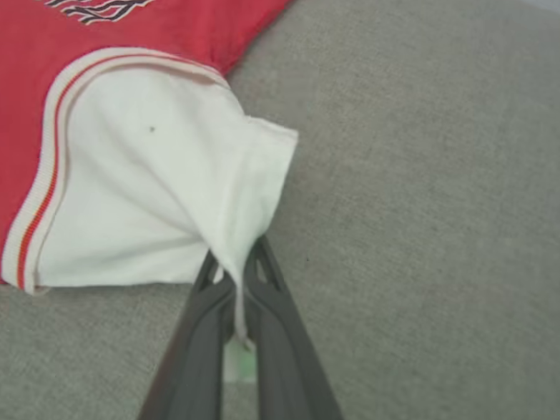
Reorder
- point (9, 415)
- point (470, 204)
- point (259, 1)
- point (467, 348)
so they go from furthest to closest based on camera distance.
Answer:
point (259, 1) > point (470, 204) > point (467, 348) > point (9, 415)

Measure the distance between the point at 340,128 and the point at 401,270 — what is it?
3.33 inches

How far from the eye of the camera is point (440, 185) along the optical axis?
0.657ft

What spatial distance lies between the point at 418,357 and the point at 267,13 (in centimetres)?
22.1

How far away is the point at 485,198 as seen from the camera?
20.2cm

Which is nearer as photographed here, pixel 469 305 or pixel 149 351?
pixel 149 351

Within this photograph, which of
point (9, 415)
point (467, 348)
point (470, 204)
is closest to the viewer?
point (9, 415)

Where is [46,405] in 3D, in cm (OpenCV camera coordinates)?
(-10.1, 8.5, 13.6)

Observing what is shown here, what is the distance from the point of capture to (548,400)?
16.6cm

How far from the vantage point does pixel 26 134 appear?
143 millimetres

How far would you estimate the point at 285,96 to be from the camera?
20.9 centimetres

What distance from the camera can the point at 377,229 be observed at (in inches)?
7.20

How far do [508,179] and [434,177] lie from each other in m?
0.045

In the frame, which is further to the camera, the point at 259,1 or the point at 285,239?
the point at 259,1

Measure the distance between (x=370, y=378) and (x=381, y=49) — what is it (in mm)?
199

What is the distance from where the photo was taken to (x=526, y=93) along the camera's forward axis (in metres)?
0.246

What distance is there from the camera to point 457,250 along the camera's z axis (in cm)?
18.6

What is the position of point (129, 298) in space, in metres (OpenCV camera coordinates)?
(-0.069, 0.041, 0.153)

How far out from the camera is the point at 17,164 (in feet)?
0.456

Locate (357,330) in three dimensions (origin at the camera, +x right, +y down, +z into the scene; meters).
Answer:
(0.035, 0.055, 0.163)

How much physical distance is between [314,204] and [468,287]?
0.084 metres

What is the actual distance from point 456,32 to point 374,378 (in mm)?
242
